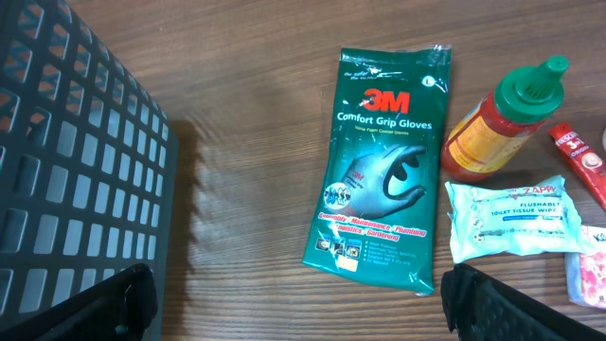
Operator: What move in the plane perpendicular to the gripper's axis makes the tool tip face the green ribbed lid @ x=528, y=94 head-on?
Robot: Shift 6.2 in to the right and 1.1 in up.
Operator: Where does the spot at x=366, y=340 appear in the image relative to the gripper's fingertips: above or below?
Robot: The spot at x=366, y=340 appears below the gripper's fingertips in the image.
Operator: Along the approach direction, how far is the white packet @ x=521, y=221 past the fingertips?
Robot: Something like 6.9 in.
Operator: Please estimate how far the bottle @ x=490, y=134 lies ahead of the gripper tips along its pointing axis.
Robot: Estimated 6.7 in.
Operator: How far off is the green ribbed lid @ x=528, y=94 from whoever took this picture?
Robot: 8.3 in from the camera.
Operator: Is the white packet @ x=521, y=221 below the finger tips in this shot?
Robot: No.
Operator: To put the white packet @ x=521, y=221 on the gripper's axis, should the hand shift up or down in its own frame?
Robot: For pointing at the white packet @ x=521, y=221, the required vertical shift in the tool frame is down.
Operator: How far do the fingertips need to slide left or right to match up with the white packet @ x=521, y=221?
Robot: Estimate: 8.3 in to the right.
